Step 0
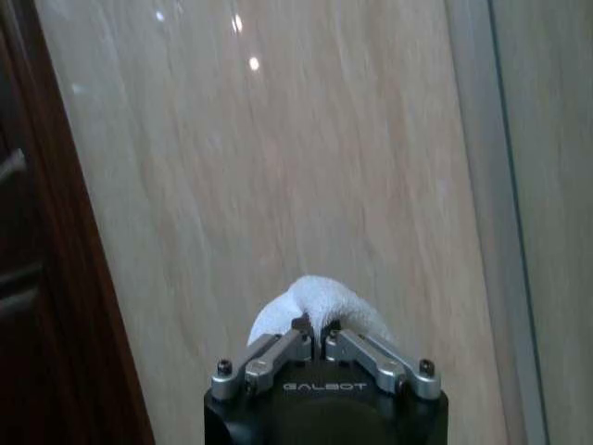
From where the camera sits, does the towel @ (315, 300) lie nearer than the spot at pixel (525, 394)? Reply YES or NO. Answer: YES
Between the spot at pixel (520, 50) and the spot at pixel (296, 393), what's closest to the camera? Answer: The spot at pixel (296, 393), it seems.
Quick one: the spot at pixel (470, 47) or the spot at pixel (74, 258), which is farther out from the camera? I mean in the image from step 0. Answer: The farther one is the spot at pixel (74, 258).
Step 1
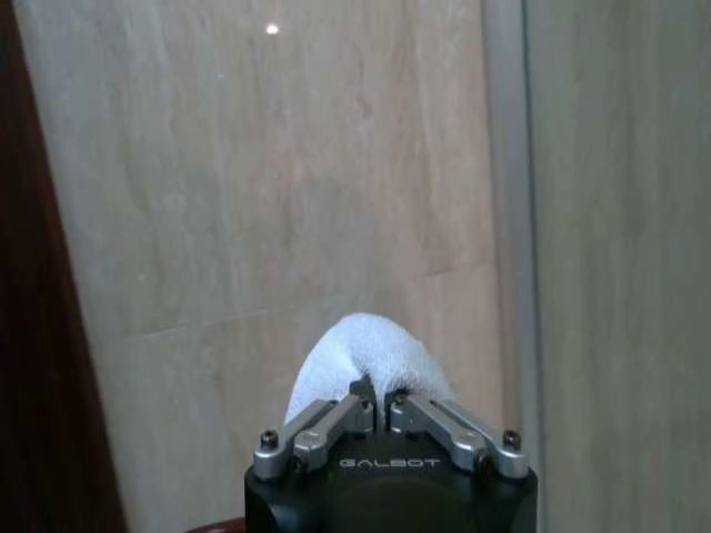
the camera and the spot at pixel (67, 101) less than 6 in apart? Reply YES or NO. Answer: NO
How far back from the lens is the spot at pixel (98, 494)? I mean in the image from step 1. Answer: Its depth is about 16.3 in.
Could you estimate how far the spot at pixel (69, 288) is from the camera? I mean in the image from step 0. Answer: Around 15.3 in.
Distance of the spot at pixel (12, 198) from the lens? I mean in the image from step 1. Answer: It's roughly 14.4 in from the lens.
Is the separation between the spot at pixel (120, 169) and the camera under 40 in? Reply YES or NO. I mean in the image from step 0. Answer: YES
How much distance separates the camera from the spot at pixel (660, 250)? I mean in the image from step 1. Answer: 16.7 in or so.
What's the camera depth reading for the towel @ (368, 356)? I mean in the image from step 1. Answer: 7.6 in or so.
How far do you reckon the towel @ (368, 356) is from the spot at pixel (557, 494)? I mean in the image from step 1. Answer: Around 16.1 in.
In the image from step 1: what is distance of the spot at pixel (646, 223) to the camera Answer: The depth is 16.5 in.
